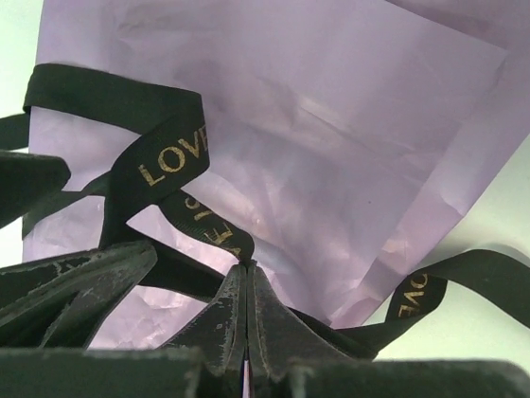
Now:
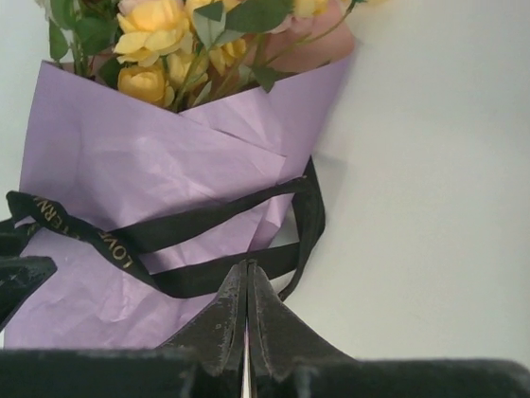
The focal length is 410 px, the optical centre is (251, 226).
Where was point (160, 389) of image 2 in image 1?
on the gripper
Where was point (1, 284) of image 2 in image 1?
moved
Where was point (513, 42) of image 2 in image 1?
out of view
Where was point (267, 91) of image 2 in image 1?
out of view
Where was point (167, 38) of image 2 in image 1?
out of view
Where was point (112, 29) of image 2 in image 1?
out of view
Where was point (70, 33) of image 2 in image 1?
out of view
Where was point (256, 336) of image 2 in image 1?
on the gripper
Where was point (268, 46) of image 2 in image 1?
out of view
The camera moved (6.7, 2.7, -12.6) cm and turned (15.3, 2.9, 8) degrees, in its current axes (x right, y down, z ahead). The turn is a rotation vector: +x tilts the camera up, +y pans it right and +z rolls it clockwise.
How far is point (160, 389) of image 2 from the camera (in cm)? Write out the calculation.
Match in image 1: it moves with the camera, so can't triangulate
Estimated depth ≈ 3.2 cm
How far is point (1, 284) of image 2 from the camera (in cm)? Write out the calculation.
Match in image 1: it moved, so can't triangulate
Estimated depth ≈ 24.7 cm
